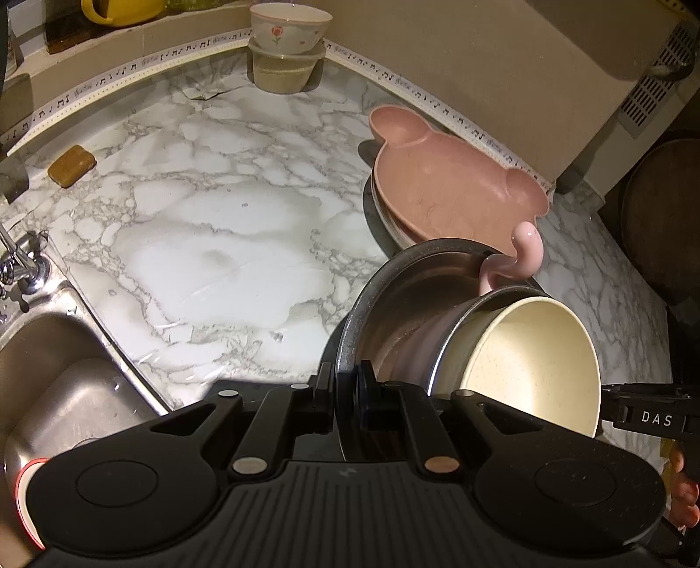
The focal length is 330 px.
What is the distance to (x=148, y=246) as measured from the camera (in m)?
0.245

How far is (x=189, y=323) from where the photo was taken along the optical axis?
227 millimetres

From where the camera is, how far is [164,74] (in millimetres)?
307

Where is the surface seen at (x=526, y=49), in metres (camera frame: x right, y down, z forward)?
(0.213, -0.287, 0.265)

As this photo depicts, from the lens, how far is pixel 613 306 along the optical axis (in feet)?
1.379

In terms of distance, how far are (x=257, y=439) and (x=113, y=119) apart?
429 mm

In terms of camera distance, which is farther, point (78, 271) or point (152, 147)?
point (152, 147)

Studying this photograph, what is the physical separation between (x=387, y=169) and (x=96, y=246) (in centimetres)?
29.1

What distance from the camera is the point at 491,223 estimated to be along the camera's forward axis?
0.346 metres

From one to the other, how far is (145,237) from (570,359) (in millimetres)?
333

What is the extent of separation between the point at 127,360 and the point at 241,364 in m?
0.091

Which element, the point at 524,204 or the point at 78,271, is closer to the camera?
the point at 78,271

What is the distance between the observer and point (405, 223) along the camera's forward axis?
285 mm

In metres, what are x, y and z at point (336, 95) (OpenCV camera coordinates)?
(-0.017, -0.302, 0.443)

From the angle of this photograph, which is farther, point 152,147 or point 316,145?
point 316,145

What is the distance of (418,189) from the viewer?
0.336 meters

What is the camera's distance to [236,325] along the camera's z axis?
9.38 inches

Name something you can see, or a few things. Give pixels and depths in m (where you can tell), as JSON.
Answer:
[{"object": "translucent tub", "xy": [285, 70], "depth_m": 0.375}, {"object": "brown soap bar", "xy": [72, 164]}, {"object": "marble counter", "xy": [197, 244], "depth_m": 0.260}, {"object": "steel bowl", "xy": [393, 315], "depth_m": 0.163}, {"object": "flowered bowl", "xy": [288, 26], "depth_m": 0.301}, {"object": "cream-lined cup", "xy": [530, 362]}]
